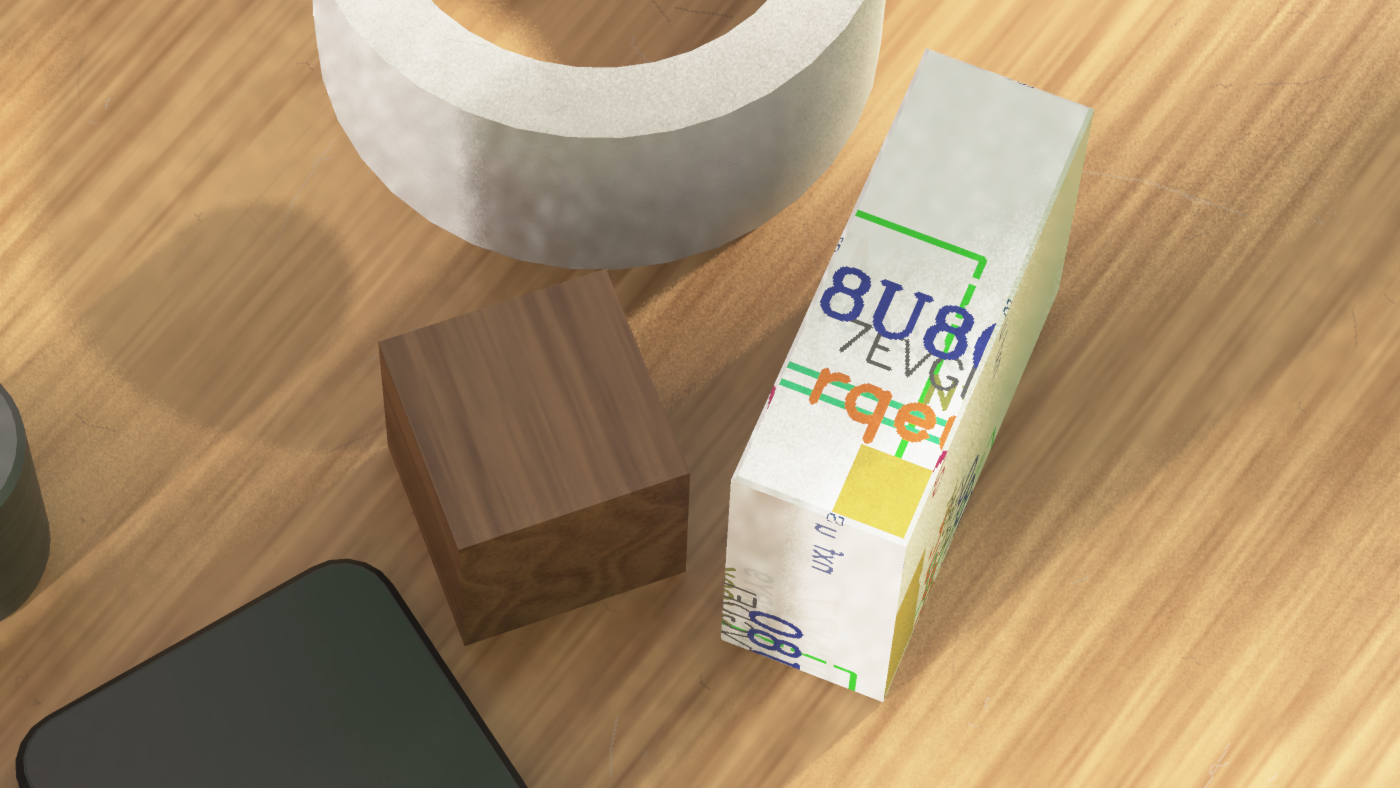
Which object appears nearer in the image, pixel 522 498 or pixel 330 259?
pixel 522 498

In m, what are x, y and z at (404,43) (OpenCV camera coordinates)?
(-0.050, -0.060, 0.787)

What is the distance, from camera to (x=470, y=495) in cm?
75.8

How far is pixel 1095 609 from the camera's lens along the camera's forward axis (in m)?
0.796

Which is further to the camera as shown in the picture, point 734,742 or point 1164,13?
point 1164,13

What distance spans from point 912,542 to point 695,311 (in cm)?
9.9

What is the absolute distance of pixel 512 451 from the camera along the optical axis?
30.00 inches

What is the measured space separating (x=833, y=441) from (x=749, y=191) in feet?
0.293

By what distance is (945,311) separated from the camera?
2.447 feet

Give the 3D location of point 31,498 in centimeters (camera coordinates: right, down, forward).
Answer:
(-11.1, 1.7, 77.1)

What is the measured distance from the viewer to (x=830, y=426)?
0.736 metres

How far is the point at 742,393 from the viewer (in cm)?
81.2

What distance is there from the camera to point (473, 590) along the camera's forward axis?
77.1 centimetres

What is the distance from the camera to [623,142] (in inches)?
30.75

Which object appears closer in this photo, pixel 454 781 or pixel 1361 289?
pixel 454 781

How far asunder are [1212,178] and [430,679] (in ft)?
0.564

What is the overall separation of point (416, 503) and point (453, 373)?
33 millimetres
